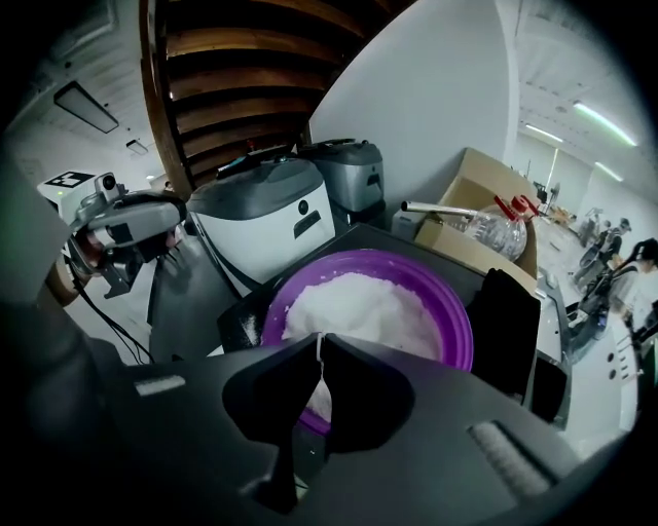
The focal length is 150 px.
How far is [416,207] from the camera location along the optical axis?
489 mm

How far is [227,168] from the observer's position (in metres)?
0.460

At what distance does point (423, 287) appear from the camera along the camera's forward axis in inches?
5.71

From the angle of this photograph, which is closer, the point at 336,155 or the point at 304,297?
the point at 304,297

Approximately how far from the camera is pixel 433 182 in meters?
0.964

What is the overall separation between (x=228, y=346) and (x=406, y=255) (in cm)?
46.5

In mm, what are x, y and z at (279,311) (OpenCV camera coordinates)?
(-45, 51, 140)

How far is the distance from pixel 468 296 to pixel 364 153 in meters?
0.914

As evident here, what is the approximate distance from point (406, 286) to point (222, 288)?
1.953 m

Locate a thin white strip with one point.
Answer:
[320, 345]

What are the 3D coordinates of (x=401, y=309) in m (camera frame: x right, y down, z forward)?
(0.080, 0.055, 0.151)

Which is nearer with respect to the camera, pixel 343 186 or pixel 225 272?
pixel 225 272

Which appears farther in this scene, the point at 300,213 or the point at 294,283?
the point at 300,213

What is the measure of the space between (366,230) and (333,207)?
575 millimetres

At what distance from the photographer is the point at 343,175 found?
0.852 metres

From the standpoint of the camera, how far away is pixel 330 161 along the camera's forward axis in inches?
32.57

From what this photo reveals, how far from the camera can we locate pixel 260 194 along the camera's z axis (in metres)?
0.413

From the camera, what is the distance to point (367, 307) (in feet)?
0.512
